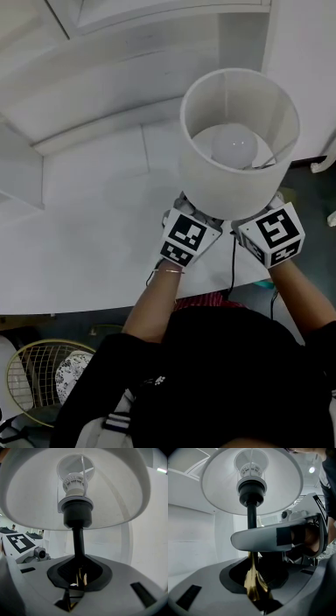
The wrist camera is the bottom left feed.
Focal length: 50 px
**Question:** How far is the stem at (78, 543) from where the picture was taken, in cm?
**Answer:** Approx. 9.3cm

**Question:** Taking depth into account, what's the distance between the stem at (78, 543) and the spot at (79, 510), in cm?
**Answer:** Approx. 6.2cm

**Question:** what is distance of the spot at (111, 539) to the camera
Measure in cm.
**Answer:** Approx. 41.0cm

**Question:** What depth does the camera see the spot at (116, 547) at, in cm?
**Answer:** Approx. 37.1cm

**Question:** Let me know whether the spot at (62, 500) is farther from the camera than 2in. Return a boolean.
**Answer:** True

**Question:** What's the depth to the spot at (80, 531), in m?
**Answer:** Approx. 0.096m

